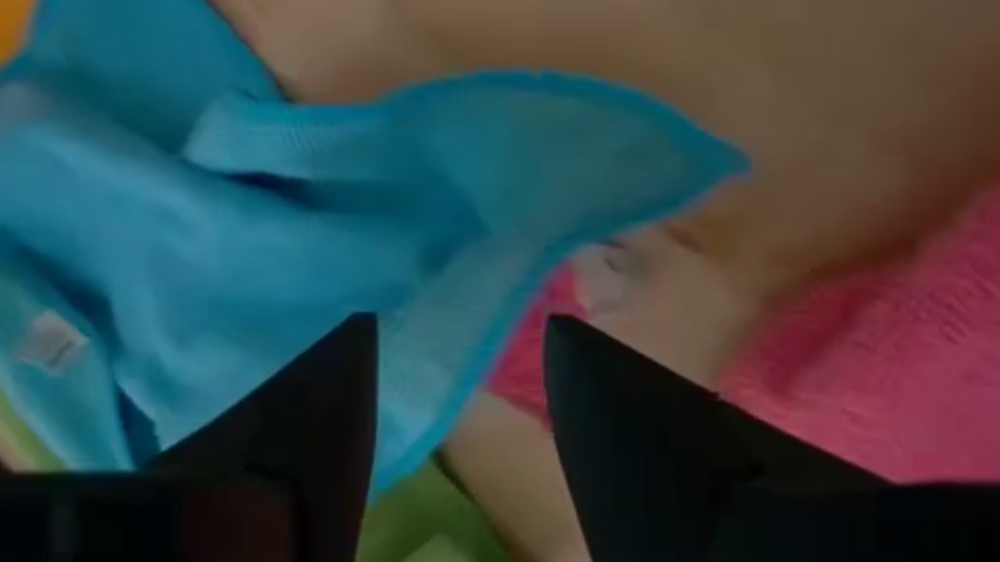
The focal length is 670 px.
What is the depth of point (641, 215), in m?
0.167
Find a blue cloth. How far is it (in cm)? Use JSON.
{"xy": [195, 217], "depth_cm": 21.2}
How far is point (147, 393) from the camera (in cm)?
24.9
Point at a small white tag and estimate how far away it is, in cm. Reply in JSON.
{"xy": [52, 341], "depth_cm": 27.7}
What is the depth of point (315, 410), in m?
0.070
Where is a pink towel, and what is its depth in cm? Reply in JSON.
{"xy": [908, 366], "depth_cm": 13.4}
